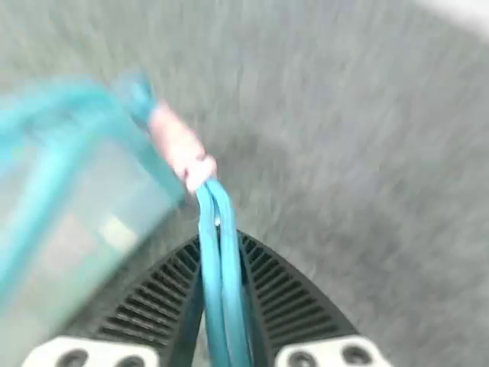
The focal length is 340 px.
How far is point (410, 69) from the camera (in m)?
0.268
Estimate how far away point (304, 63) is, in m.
0.261
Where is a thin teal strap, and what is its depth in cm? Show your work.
Pixel: (214, 206)
Edges: (202, 275), (240, 270)
Size in the image = √((240 − 202)² + (275 − 270)²) = 38 px
Actual size ≈ 1.3 cm
Distance from the camera = focal length × actual size / size in the image = 340 × 1.3 / 38 = 11.6 cm
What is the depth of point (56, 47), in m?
0.242
